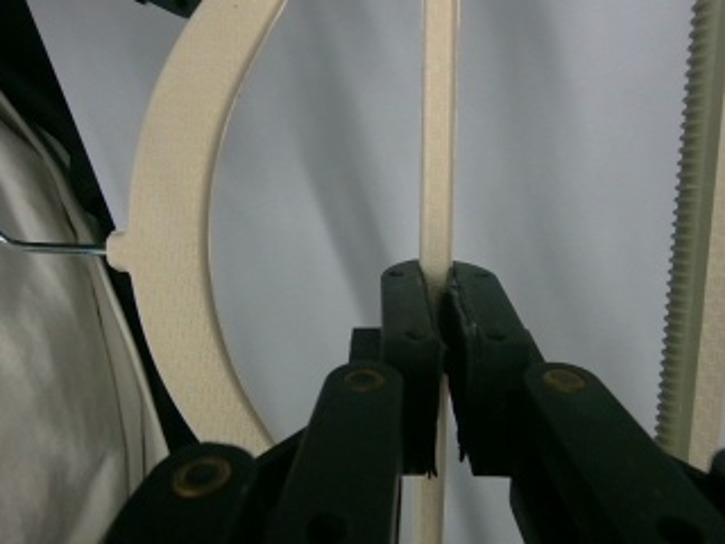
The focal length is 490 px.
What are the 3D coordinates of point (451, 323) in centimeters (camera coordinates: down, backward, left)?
(0.9, -8.2, -1.5)

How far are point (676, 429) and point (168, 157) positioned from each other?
0.099 metres

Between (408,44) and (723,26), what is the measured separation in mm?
120

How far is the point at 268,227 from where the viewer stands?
0.636 feet

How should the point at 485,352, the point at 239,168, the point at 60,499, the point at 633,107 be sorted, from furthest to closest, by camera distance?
the point at 60,499, the point at 239,168, the point at 633,107, the point at 485,352

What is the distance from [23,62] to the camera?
247mm

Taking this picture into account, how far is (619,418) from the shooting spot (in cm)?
5.8

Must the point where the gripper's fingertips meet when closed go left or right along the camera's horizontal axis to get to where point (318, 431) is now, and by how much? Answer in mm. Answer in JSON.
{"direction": "left", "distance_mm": 21}

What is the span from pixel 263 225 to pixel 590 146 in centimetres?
12.3

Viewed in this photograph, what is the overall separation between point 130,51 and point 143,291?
14.8 centimetres

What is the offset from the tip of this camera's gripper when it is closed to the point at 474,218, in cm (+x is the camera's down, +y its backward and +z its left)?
(-2.6, -6.5, -2.5)

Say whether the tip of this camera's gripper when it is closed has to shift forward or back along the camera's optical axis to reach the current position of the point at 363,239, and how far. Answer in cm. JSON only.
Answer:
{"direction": "forward", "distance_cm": 7.5}

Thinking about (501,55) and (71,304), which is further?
(71,304)

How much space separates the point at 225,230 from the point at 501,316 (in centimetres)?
14.5

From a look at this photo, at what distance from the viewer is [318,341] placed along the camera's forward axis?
194 mm

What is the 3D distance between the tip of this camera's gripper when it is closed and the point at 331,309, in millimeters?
85

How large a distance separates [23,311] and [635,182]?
24.8cm

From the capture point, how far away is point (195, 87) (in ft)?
0.279

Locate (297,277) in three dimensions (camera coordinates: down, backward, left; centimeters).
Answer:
(0.2, -19.3, 2.5)

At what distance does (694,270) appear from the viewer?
0.253ft

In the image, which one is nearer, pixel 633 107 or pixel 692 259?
pixel 692 259

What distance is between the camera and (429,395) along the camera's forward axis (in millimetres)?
72

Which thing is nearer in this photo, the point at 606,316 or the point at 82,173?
the point at 606,316

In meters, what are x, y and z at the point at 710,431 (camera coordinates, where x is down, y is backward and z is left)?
(0.027, -0.079, -0.059)

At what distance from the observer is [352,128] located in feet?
0.600

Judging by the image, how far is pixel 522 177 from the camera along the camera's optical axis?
172 mm

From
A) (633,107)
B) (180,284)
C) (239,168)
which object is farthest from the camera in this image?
(239,168)
